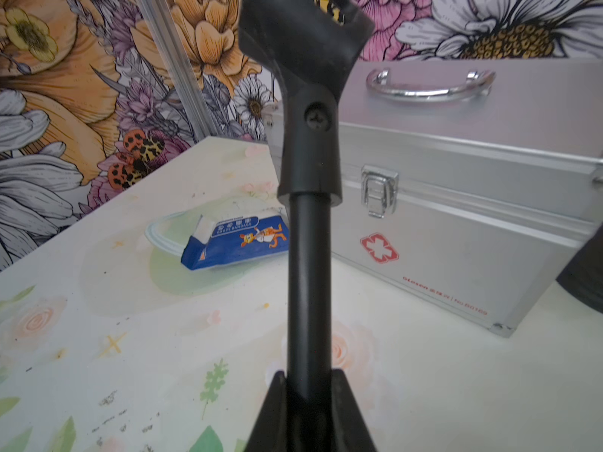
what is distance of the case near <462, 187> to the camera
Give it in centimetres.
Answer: 16.5 centimetres
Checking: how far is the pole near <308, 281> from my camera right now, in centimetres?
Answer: 8.9 centimetres
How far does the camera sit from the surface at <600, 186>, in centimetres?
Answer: 12.3 centimetres
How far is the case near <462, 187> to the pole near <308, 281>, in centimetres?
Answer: 13.6 centimetres
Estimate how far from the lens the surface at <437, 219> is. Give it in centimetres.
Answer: 19.1 centimetres
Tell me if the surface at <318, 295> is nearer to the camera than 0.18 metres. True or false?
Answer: true
